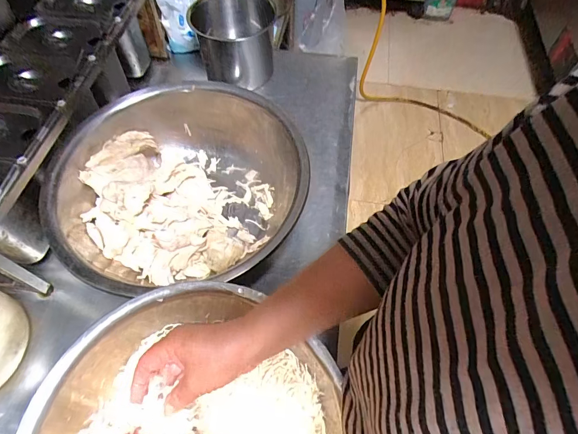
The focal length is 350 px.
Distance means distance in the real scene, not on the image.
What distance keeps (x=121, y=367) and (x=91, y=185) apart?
289 millimetres

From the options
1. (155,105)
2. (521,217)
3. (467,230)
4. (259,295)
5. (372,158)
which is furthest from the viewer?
(372,158)

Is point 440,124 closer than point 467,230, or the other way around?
point 467,230

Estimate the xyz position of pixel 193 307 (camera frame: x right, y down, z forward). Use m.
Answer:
(-0.120, 0.114, 0.444)

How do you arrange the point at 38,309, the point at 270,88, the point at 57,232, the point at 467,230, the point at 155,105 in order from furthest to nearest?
the point at 270,88 → the point at 155,105 → the point at 38,309 → the point at 57,232 → the point at 467,230

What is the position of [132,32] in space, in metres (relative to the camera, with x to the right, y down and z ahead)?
(-0.310, -0.364, 0.695)

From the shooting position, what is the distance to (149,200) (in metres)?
0.547

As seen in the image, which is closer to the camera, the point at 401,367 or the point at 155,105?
the point at 401,367

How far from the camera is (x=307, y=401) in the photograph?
0.415 metres

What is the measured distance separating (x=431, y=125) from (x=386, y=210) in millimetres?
1642

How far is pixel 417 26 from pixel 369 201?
136.6 cm

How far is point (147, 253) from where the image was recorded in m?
0.532

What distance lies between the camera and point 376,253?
1.150 ft

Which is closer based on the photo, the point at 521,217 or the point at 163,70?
the point at 521,217

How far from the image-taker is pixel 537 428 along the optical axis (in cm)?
16.1

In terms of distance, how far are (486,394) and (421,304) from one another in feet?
0.231

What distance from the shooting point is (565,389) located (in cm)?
15.6

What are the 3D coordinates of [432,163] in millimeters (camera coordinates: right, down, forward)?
(749, -280, 1838)

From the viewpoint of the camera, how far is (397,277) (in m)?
0.288

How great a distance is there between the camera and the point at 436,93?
2.070m

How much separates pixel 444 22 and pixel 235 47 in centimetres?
220.8

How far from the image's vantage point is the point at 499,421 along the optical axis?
0.176 metres

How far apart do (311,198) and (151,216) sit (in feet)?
0.875
